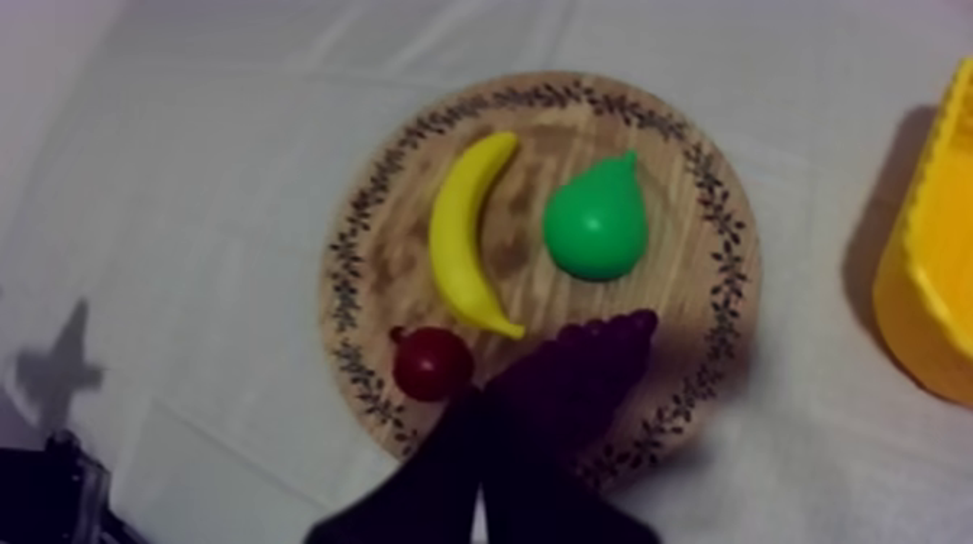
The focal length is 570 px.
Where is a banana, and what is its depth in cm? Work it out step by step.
Position in the image: (464, 239)
Opposite edges: (471, 144), (478, 327)
Apparent span = sqrt((478 - 471)**2 + (327 - 144)**2) = 183 px
Real span ~ 12.4 cm
Distance = focal length * real span / apparent span = 570 * 12.4 / 183 = 38.6 cm
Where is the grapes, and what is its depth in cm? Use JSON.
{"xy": [579, 369], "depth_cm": 30.2}
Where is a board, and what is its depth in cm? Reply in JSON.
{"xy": [342, 275], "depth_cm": 39.7}
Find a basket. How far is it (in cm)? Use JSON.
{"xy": [943, 275], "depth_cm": 30.7}
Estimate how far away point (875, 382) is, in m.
0.302
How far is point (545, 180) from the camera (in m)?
0.392
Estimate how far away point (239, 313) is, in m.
0.419
